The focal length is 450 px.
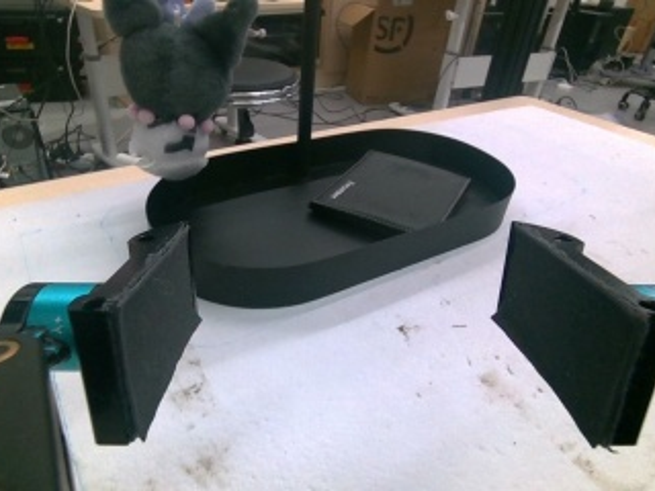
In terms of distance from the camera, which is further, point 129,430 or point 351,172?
point 351,172

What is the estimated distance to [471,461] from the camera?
19.4cm

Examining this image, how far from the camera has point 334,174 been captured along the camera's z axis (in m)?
0.405

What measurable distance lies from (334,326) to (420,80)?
263.2 cm

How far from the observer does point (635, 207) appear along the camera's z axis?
40.9 cm

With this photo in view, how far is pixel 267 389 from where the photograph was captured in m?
0.214

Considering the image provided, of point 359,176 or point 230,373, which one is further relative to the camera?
point 359,176

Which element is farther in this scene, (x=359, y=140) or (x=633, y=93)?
(x=633, y=93)

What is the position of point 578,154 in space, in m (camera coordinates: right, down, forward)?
(0.282, -0.103, 0.510)

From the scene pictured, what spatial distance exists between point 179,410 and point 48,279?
0.134 meters

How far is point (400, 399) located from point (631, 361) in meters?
0.156

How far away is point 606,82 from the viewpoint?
3.695 meters

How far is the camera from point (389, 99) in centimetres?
264.9

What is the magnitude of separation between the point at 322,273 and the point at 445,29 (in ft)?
8.543

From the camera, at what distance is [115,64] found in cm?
159.8

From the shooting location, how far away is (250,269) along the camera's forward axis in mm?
242

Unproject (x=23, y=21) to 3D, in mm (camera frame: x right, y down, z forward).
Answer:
(-1461, -1077, 2058)

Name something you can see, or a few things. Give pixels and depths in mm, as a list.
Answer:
- tray (342, 269): 266 mm
- plush (172, 80): 270 mm
